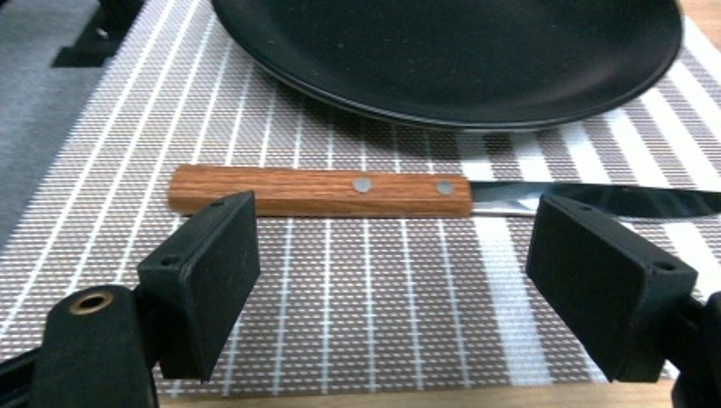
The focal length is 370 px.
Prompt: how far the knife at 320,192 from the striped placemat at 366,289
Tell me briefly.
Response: 3.4 centimeters or so.

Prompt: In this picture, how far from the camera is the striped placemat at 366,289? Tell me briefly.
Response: Looks like 11.2 centimeters.

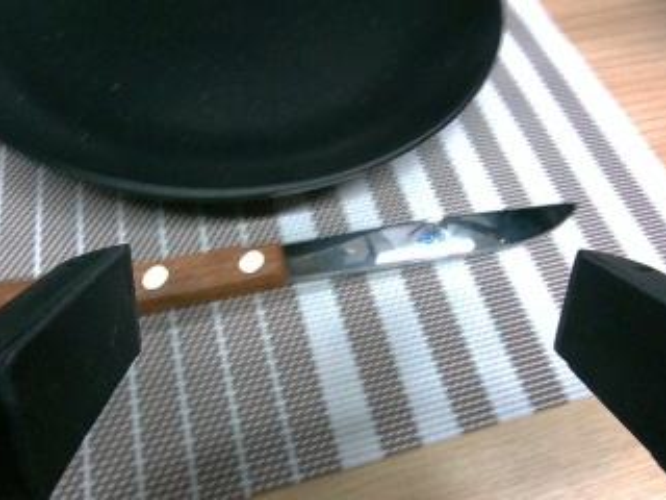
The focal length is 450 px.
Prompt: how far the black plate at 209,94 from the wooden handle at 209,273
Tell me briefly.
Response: 7.4 centimeters or so.

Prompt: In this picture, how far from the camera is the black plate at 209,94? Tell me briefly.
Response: Looks like 16.2 centimeters.

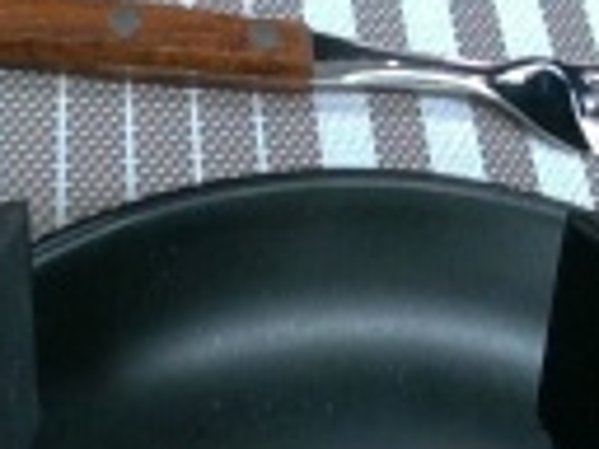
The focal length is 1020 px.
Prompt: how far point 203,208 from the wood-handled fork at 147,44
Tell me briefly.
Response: 4.7 centimeters or so.

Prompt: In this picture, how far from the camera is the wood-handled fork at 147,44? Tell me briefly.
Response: Looks like 18.9 centimeters.

